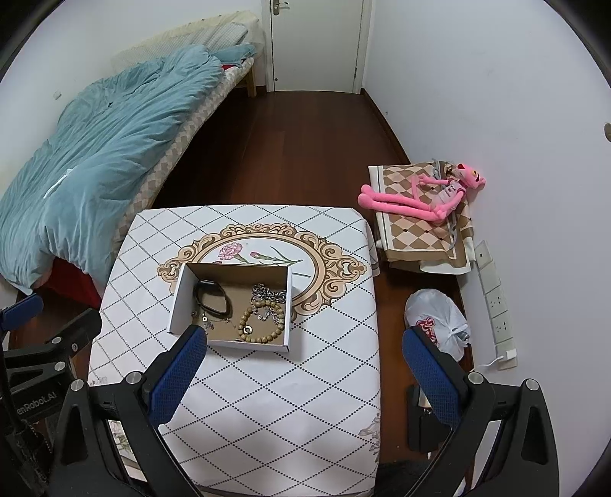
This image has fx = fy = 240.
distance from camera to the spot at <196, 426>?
approx. 0.9 feet
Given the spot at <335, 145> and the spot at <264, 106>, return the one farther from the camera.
the spot at <264, 106>
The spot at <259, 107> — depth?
approx. 5.5 feet
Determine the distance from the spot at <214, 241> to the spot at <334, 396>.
approx. 1.2 feet
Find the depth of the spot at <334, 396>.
approx. 1.0 feet
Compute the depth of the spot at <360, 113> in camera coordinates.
approx. 5.5 feet
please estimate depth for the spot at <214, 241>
approx. 1.5 feet
